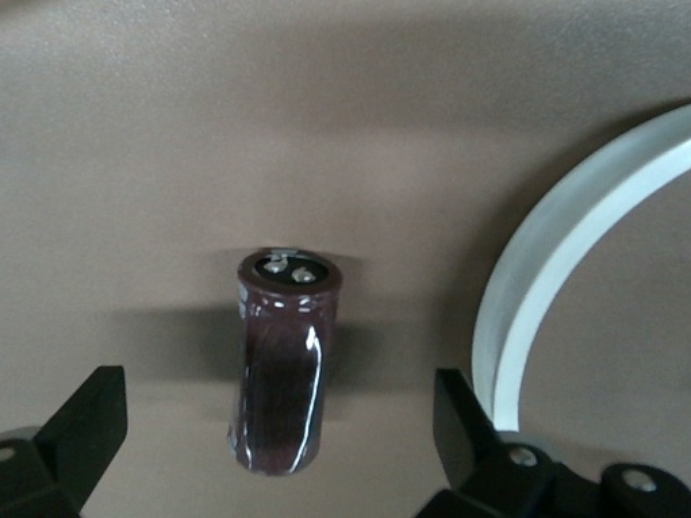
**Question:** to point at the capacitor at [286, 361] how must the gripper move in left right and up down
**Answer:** Right 0.003 m, then up 0.019 m.

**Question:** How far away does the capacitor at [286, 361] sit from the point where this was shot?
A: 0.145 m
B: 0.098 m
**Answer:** A

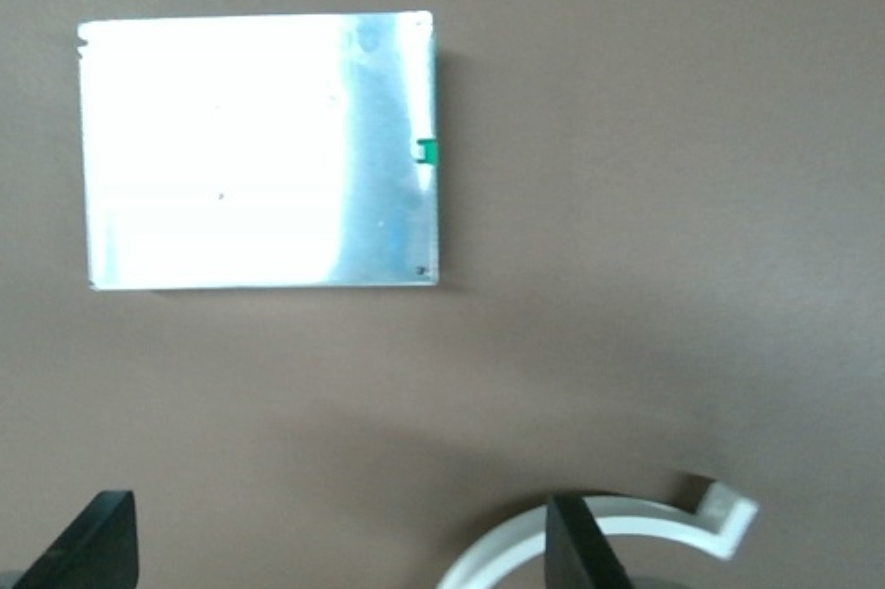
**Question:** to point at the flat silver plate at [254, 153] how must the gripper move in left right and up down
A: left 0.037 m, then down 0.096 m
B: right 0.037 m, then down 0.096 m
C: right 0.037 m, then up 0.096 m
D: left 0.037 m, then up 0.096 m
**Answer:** D

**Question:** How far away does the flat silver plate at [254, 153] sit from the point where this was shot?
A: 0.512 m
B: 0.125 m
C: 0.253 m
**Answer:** C

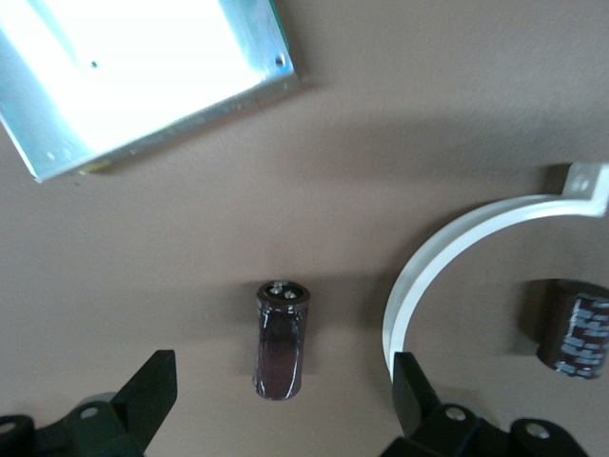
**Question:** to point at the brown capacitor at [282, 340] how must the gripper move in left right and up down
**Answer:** Left 0.004 m, then up 0.001 m.

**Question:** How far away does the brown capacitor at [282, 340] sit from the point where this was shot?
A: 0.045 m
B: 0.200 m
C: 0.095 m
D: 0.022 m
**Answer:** B

